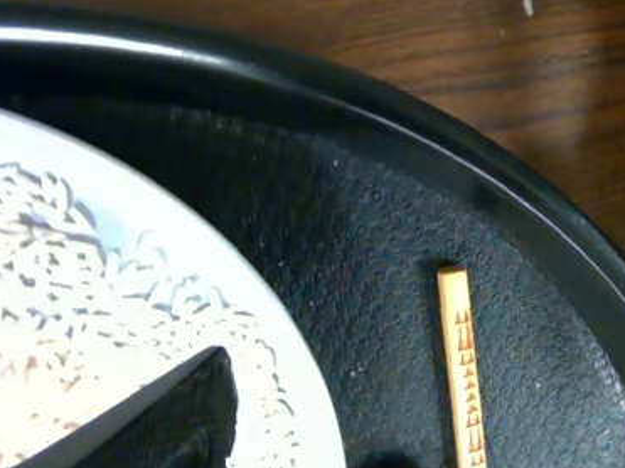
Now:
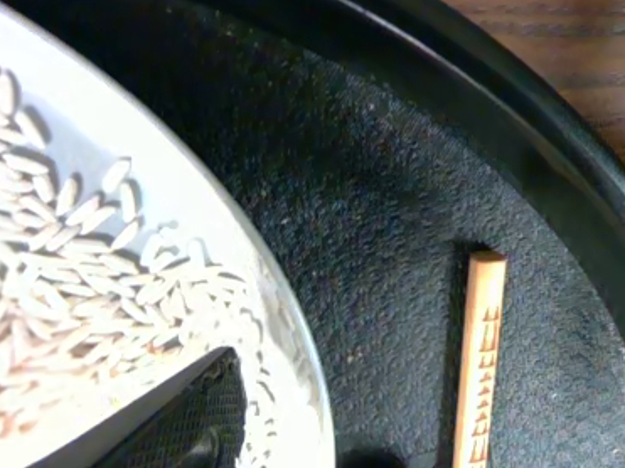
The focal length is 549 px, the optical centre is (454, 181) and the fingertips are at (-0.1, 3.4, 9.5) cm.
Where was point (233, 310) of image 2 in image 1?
[249, 341]
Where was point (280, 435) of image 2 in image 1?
[302, 445]
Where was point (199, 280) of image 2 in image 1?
[219, 320]
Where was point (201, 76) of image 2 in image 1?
[202, 161]
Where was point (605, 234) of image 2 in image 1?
[554, 243]
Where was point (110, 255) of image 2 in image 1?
[149, 309]
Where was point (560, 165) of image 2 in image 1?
[499, 187]
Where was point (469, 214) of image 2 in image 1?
[430, 237]
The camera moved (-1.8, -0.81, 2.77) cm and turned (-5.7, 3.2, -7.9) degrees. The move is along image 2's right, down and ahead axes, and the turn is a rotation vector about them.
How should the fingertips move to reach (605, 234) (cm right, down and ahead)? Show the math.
Match in image 1: (554, 243)
Lens distortion: small
With the camera's turn undone = (554, 243) rotated by (5.7, -3.2, 7.9) degrees = (517, 199)
Shift in x = 517 - 605 = -88 px
Pixels from centre = 517 - 454 = 63 px
Depth = (focal length * move right - pixels from centre * move ahead) / shift = (549 * (-1.8) - 63 * 2.77) / (-88) = (-988.2 - 174.51) / (-88) = -1162.71 / (-88) = 13.2 cm
Right of the camera = (x - centre x) * depth / focal length = (605 - 454) * 13.2 / 549 = 3.6 cm
Down from the camera = (y - centre y) * depth / focal length = (234 - 181) * 13.2 / 549 = 1.3 cm
From the fingertips = (right, down, depth) - fingertips = (3.6, 1.3, 13.2) - (-0.1, 3.4, 9.5) = (3.7, -2.1, 3.7) cm
Between the fingers? no
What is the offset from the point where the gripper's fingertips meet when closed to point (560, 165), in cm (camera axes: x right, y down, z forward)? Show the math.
Match in image 1: (499, 187)
Lens distortion: small
With the camera's turn undone = (499, 187) rotated by (5.7, -3.2, 7.9) degrees = (471, 137)
Shift in x = 471 - 560 = -89 px
Pixels from centre = 471 - 454 = 17 px
Depth = (focal length * move right - pixels from centre * move ahead) / shift = (549 * (-1.8) - 17 * 2.77) / (-89) = (-988.2 - 47.09) / (-89) = -1035.29 / (-89) = 11.6 cm
Right of the camera = (x - centre x) * depth / focal length = (560 - 454) * 11.6 / 549 = 2.2 cm
Down from the camera = (y - centre y) * depth / focal length = (165 - 181) * 11.6 / 549 = -0.3 cm
From the fingertips = (right, down, depth) - fingertips = (2.2, -0.3, 11.6) - (-0.1, 3.4, 9.5) = (2.3, -3.7, 2.1) cm
Between the fingers? no
